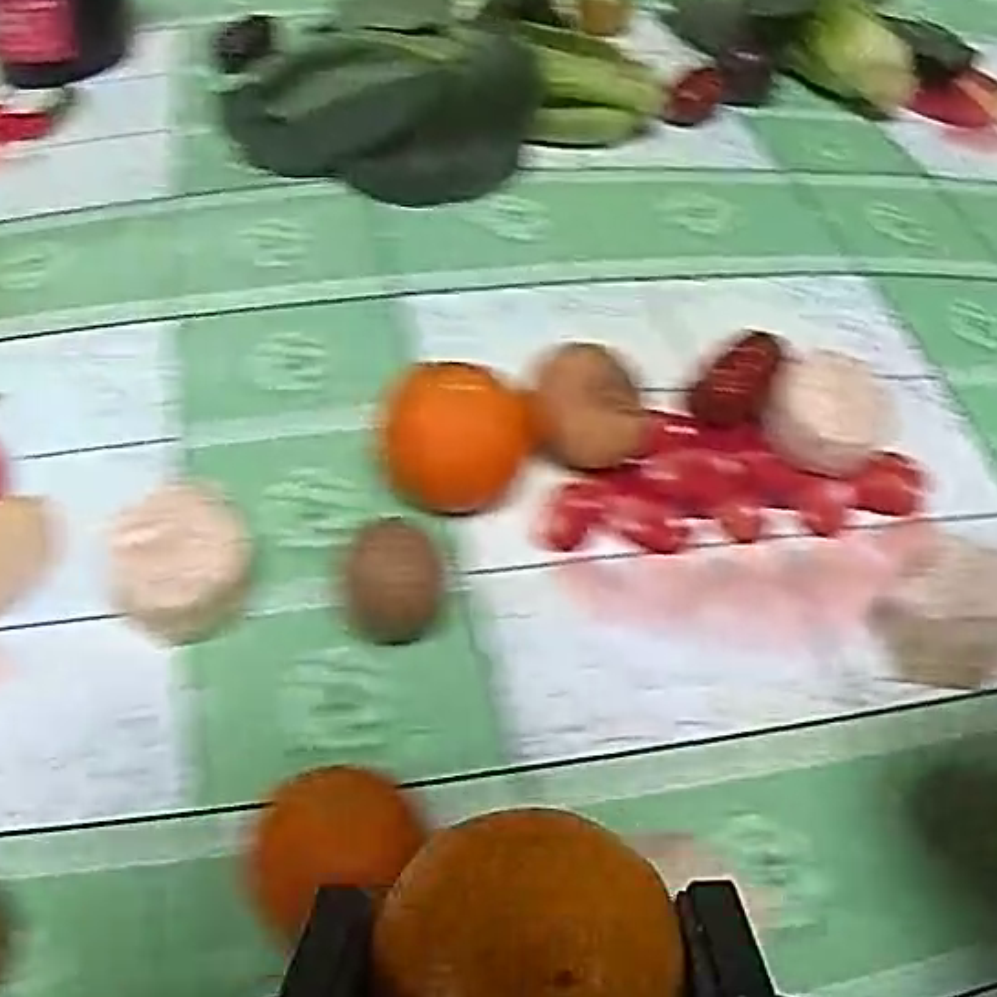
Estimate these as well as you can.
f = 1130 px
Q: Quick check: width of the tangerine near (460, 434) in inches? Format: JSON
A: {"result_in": 1.2}
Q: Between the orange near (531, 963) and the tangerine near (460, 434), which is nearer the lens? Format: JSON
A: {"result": "orange"}
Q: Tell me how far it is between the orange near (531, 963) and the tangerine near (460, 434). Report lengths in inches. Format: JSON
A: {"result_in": 5.6}
